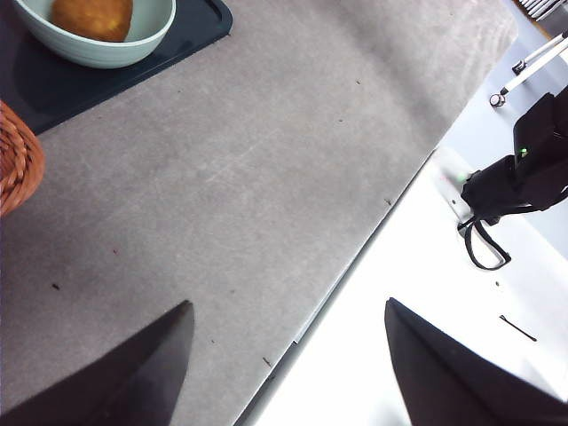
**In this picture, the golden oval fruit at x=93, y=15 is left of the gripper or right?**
Left.

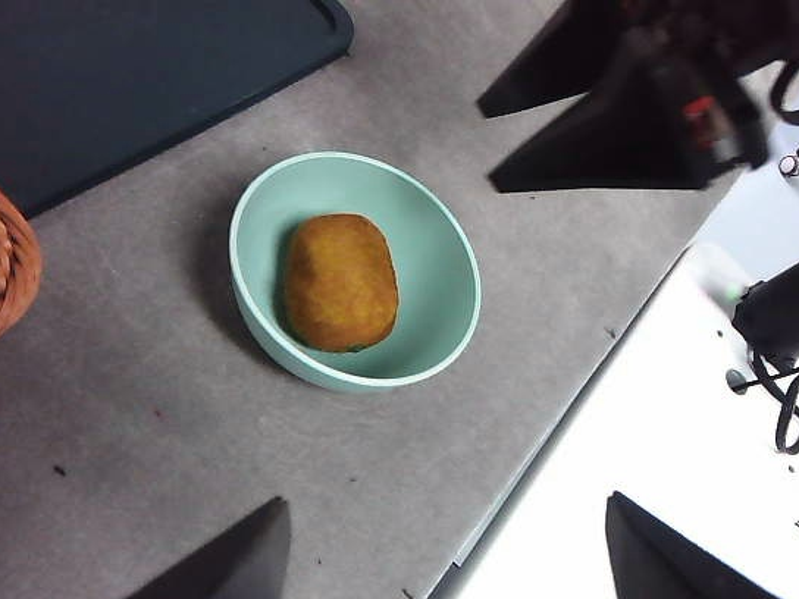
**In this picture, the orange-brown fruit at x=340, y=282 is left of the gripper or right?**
Left.

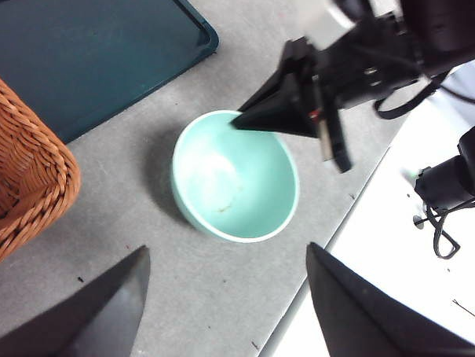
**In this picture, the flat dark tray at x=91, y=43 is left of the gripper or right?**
Left.

